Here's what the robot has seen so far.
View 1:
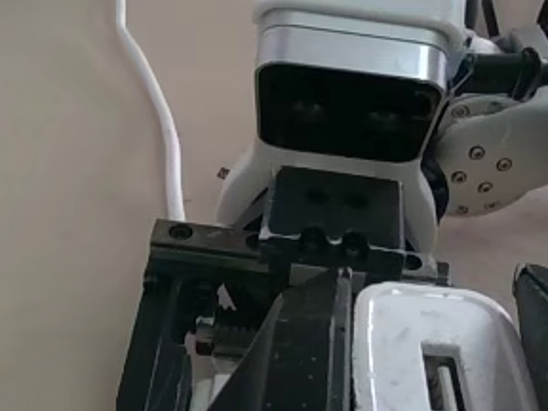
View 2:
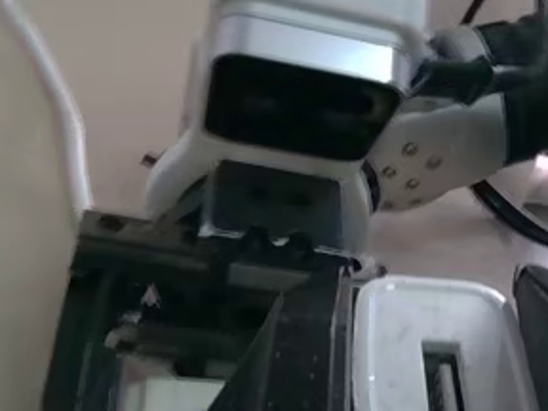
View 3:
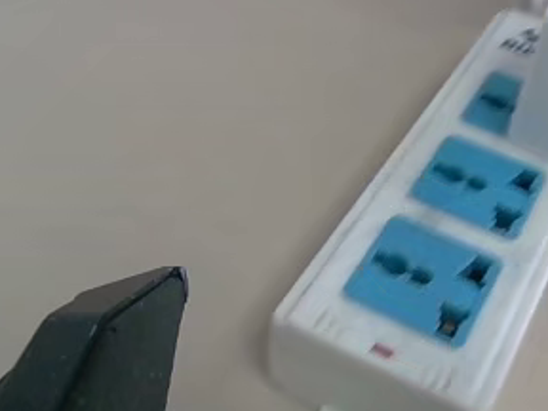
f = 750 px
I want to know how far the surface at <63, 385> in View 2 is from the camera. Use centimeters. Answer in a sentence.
It's roughly 16.9cm from the lens.
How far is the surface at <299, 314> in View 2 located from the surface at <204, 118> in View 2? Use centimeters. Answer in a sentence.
That's roughly 10.6cm.
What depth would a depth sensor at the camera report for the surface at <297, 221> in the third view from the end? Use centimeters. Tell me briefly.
Estimated at 19.2cm.
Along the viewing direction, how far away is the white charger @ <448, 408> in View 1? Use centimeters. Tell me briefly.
8.3cm.
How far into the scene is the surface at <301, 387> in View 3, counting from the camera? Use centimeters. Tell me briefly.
About 20.3cm from the camera.
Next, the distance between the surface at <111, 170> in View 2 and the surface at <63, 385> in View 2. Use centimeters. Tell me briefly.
15.9cm or so.
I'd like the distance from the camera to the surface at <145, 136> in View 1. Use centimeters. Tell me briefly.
Maybe 37.3cm.
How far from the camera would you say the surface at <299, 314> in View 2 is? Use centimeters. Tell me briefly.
Close to 8.4cm.
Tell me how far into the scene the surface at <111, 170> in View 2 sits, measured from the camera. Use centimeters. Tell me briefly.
31.7cm.
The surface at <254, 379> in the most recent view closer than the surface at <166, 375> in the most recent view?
no
